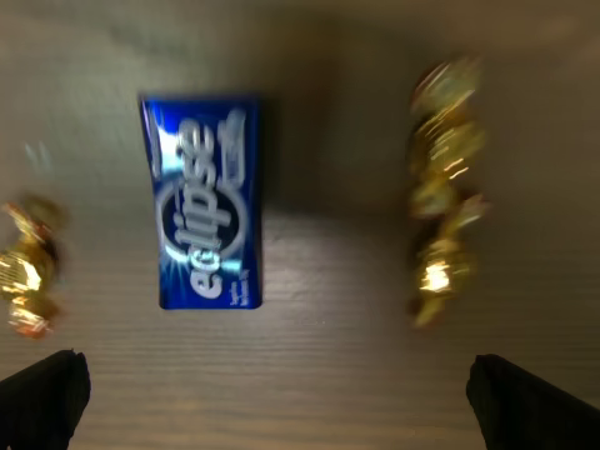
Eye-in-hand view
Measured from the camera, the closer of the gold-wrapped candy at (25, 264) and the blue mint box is the blue mint box.
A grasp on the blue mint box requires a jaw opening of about 0.035 meters.
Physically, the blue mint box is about 0.073 meters in length.
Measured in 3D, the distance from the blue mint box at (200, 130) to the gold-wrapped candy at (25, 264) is 0.087 meters.
